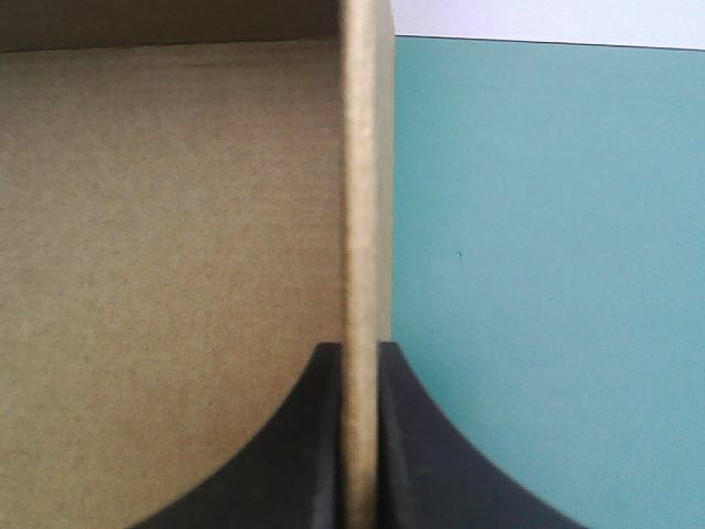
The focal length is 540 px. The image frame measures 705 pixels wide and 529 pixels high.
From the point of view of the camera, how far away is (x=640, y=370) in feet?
1.222

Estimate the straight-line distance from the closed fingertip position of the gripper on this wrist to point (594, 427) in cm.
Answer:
30.3

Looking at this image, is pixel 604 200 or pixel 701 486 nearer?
pixel 701 486

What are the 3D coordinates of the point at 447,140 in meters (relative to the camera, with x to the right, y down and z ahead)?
(0.084, -0.086, 0.472)

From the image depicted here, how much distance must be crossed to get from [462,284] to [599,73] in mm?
224

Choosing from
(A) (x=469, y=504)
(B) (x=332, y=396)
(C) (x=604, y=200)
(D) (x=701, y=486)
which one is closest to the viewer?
(A) (x=469, y=504)

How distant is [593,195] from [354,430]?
0.396m

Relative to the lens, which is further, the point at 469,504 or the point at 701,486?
the point at 701,486

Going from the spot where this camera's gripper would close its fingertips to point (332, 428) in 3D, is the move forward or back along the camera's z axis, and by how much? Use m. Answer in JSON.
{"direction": "back", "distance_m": 0.038}

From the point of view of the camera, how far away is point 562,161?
1.464 feet

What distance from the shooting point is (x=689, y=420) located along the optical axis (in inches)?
13.99

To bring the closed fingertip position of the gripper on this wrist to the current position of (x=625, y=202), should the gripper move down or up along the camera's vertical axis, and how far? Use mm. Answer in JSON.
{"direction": "up", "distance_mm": 61}

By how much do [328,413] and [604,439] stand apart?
13.23 inches

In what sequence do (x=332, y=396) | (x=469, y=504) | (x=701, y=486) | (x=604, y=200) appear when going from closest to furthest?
1. (x=469, y=504)
2. (x=332, y=396)
3. (x=701, y=486)
4. (x=604, y=200)

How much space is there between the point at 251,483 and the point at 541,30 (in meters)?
0.514

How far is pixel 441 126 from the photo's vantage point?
47.9cm

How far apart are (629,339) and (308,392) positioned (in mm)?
353

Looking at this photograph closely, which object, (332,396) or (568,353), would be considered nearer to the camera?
(332,396)

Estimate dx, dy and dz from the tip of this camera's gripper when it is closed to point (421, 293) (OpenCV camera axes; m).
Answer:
(0.053, 0.010, 0.298)

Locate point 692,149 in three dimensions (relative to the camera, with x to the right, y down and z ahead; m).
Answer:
(0.267, -0.070, 0.430)

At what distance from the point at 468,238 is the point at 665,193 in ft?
0.498

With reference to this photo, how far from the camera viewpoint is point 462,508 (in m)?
0.063

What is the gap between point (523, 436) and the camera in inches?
14.49

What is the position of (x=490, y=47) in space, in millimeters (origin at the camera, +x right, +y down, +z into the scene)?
(126, -174, 497)

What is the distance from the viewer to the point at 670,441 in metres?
0.352

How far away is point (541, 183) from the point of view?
1.450ft

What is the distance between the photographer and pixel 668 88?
0.454 meters
